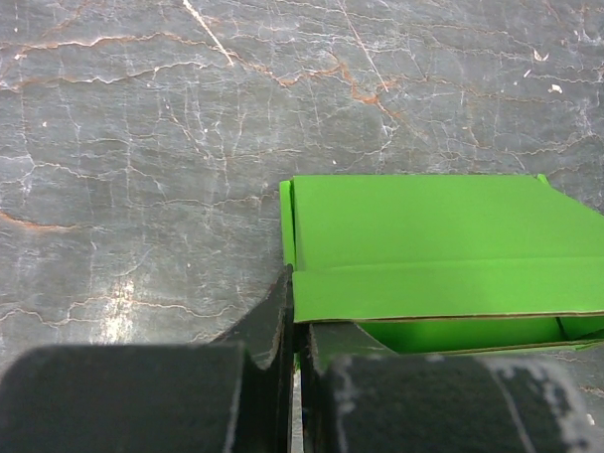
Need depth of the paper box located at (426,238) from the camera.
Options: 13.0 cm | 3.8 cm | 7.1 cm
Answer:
13.0 cm
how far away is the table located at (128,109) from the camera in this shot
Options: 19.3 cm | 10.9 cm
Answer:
19.3 cm
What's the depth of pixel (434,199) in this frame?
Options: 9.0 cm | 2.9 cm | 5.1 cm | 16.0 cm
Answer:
16.0 cm
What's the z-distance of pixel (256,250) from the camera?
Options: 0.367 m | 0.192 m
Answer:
0.192 m
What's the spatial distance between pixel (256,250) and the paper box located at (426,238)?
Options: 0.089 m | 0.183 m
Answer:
0.089 m
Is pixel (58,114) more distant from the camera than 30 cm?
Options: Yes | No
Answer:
No
